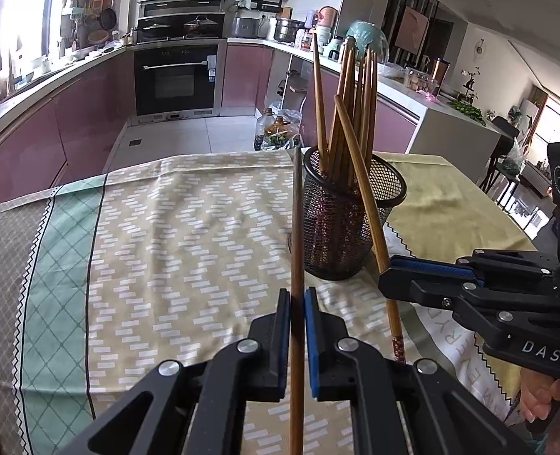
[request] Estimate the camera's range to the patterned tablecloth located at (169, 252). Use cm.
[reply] 22.4 cm
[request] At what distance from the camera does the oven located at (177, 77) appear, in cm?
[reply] 182.1 cm
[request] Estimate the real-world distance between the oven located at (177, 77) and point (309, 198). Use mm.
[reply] 2260 mm
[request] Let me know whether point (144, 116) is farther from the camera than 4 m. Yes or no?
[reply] No
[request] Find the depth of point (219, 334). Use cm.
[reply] 17.9 cm
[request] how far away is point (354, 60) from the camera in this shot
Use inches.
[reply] 8.2 in
